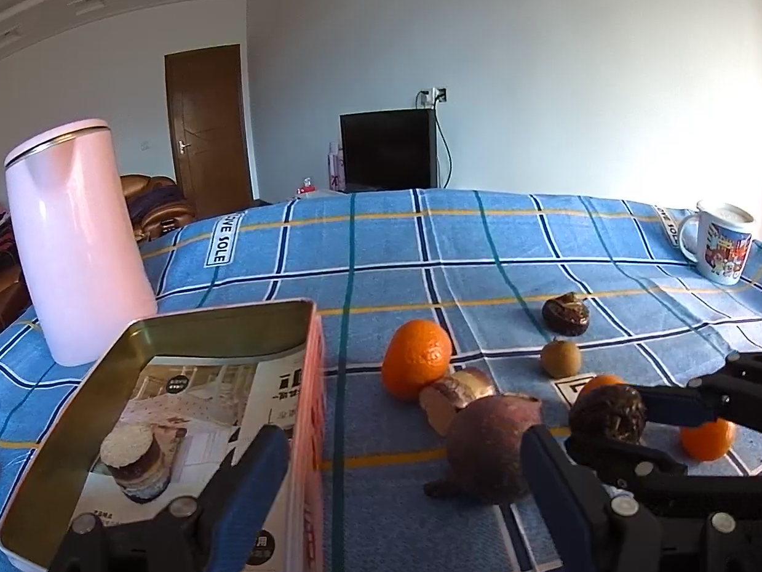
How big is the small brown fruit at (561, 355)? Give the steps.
Physical size ≈ 2.5 cm
Endpoints: (557, 378), (564, 340)
Apparent size = √((564 − 557)² + (378 − 340)²) = 39 px
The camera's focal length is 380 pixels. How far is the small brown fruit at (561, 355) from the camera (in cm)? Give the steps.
Depth = focal length × physical size / apparent size = 380 × 2.5 / 39 = 24.4 cm
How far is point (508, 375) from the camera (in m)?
0.24
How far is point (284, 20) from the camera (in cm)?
233.5
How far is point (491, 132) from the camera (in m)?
1.42
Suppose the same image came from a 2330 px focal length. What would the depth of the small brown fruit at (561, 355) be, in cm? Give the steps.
Depth = focal length × physical size / apparent size = 2330 × 2.5 / 39 = 149.4 cm
